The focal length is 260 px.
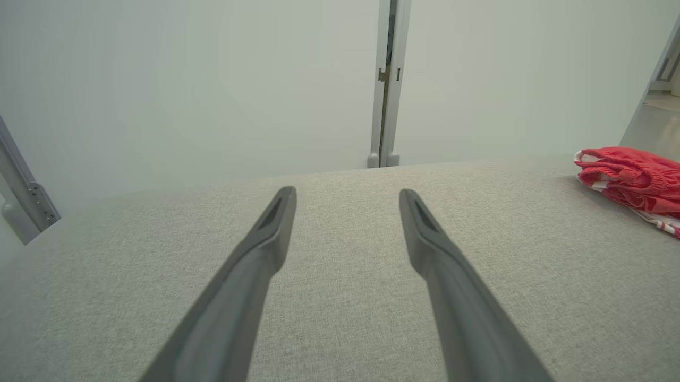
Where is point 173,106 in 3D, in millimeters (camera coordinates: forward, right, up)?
(666, -434, 199)

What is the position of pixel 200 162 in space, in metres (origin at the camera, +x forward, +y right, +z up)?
(0.748, -0.406, 0.059)

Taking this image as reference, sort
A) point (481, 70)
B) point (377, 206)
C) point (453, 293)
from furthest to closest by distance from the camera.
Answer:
point (481, 70), point (377, 206), point (453, 293)

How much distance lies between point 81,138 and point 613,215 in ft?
3.646

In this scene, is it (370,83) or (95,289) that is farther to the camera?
(370,83)

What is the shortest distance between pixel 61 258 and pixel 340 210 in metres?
0.321

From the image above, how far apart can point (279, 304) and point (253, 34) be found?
64.7 cm

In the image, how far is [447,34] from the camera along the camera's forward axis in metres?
0.715

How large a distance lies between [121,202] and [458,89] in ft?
2.859

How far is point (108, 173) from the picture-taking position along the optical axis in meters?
0.706

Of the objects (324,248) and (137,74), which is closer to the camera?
(324,248)

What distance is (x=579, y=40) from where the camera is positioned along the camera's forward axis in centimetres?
79.1

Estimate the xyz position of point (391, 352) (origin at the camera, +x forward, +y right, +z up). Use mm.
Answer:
(190, 38, -127)

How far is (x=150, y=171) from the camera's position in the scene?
0.729m

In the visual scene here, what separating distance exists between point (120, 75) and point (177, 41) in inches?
6.51

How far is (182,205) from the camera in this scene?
35.6 centimetres

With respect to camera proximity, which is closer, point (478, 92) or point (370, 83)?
point (370, 83)

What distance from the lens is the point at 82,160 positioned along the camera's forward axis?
0.674m

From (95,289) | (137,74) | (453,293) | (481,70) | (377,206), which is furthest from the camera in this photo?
(481,70)

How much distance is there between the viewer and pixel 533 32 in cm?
75.5

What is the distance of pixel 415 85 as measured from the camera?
0.768 metres

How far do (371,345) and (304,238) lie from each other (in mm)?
130

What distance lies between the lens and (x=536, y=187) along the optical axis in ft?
1.323
